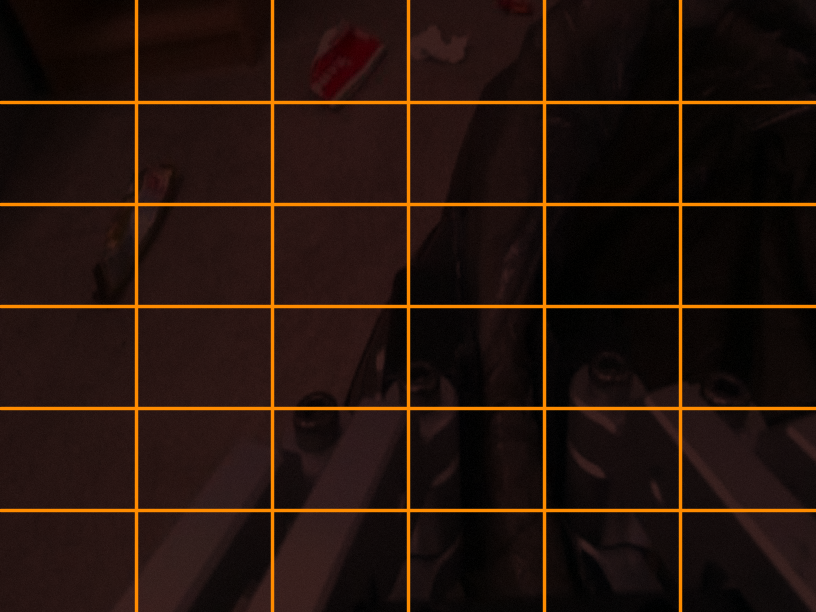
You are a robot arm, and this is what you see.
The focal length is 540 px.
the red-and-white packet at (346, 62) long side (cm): 14.9
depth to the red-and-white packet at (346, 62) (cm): 94.9
